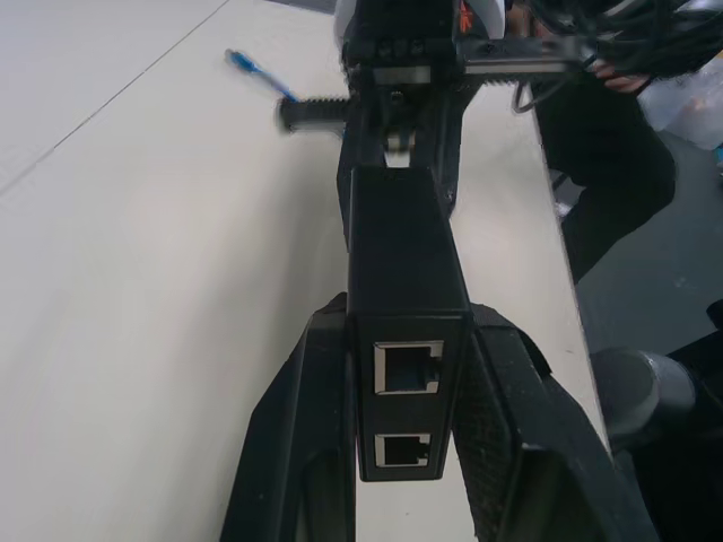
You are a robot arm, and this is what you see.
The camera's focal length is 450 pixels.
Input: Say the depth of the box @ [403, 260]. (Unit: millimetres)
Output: 82 mm.
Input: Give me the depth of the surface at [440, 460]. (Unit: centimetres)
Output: 9.0 cm.
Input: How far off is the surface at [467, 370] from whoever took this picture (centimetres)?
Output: 7.5 cm.
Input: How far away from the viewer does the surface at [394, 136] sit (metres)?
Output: 0.165 m.
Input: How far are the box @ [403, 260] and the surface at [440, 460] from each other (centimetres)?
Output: 4.2 cm.
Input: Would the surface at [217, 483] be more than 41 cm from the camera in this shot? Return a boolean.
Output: False
